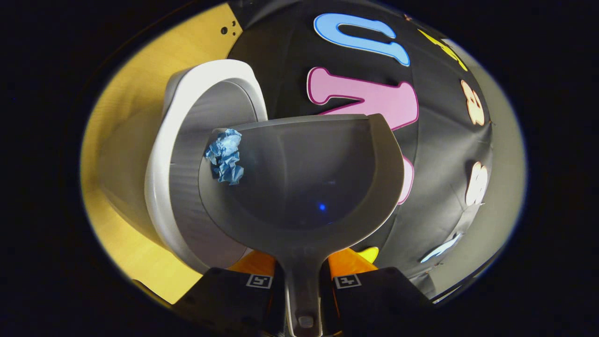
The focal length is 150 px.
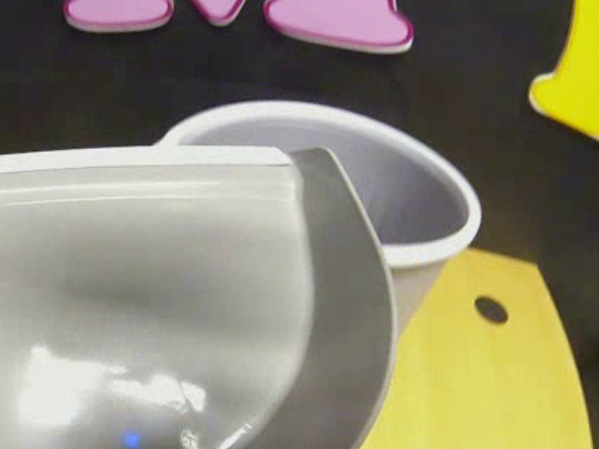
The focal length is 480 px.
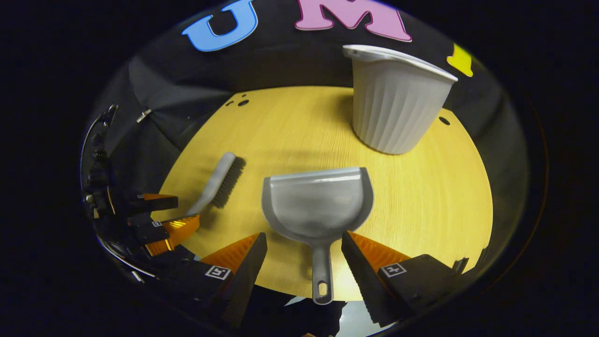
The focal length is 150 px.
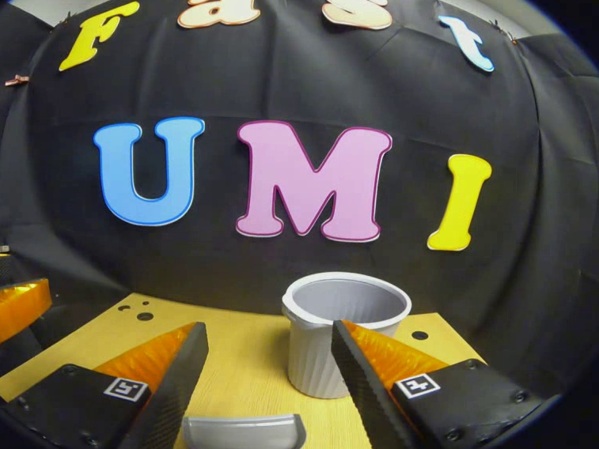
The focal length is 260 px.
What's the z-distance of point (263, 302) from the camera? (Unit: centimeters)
55
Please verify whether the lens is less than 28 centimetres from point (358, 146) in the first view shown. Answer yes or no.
Yes.
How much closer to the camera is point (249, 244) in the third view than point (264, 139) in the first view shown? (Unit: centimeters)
5
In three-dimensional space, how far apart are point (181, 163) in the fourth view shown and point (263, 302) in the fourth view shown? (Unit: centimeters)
38
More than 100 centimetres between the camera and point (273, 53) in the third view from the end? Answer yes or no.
No.
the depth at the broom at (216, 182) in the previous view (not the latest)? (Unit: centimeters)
25
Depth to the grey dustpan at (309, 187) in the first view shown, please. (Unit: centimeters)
15
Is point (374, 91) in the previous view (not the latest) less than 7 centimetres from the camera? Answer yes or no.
No.
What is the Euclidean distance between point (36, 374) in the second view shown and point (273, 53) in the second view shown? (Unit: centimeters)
40
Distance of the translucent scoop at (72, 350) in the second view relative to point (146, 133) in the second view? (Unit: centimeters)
41
